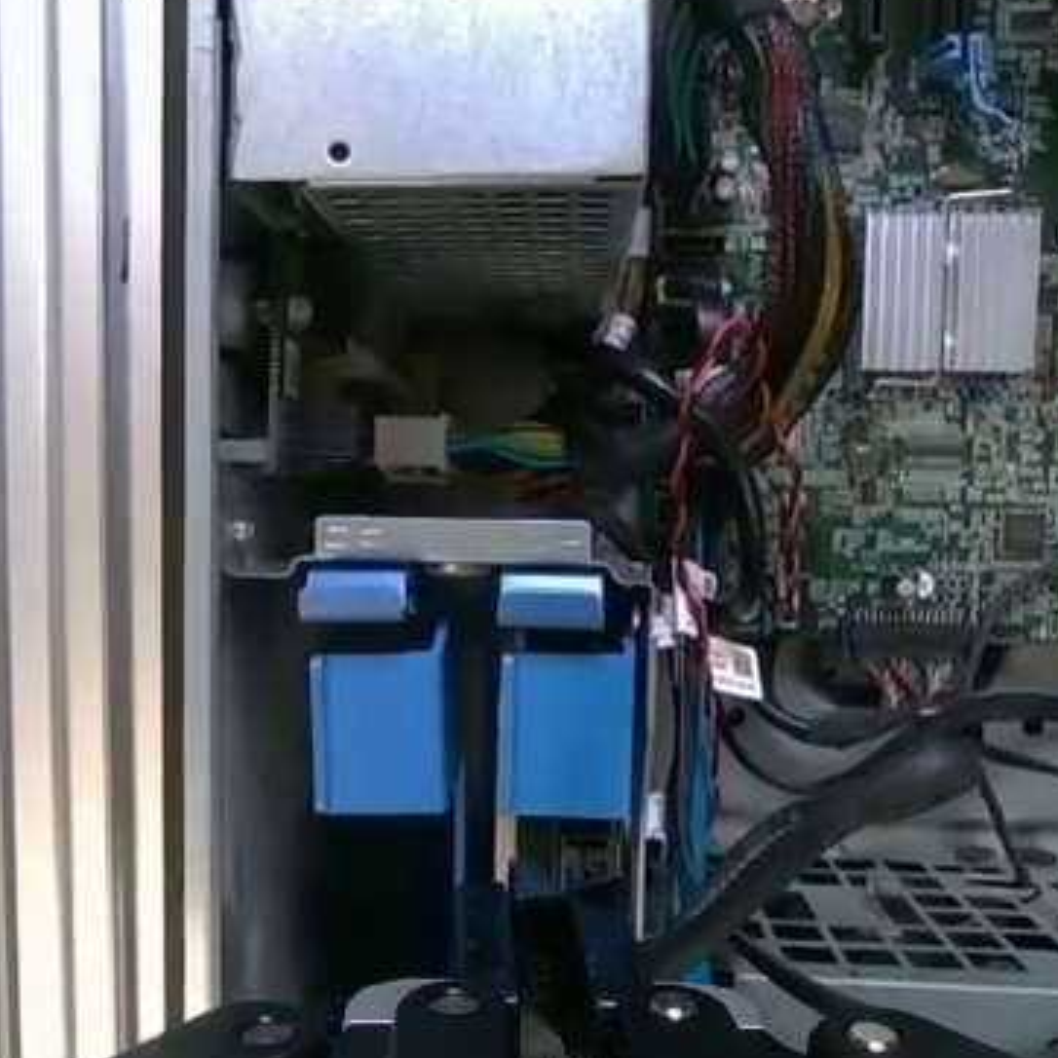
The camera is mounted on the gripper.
### What is the distance between the camera and the bright blue carrier?
Roughly 18.7 centimetres

### Could a parallel gripper set to 4 centimetres close around the bright blue carrier? Write 1 for yes and 0 for no.
1

### If you stretched a string from the bright blue carrier at (390, 717) straight to the perforated metal cage at (1030, 919), how long would it be?
Roughly 18.2 centimetres

### How long is the bright blue carrier, as best you can tell?
Roughly 3.9 centimetres

### How far off is the perforated metal cage from whoever took this picture?
Roughly 27.4 centimetres

